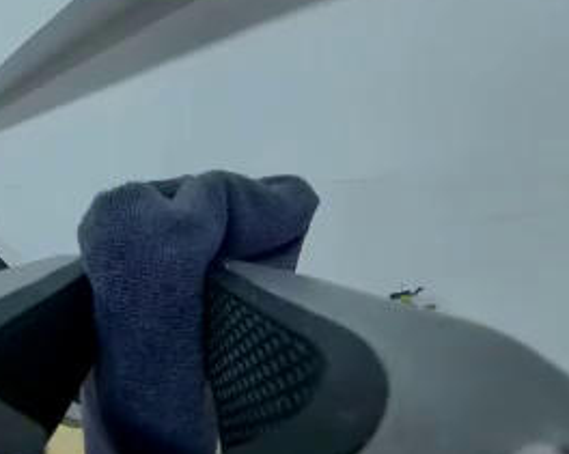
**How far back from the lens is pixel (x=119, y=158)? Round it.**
about 71 cm

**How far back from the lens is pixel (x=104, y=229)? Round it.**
about 9 cm

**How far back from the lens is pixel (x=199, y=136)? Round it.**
about 60 cm

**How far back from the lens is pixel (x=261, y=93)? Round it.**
about 52 cm

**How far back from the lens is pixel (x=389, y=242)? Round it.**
about 54 cm

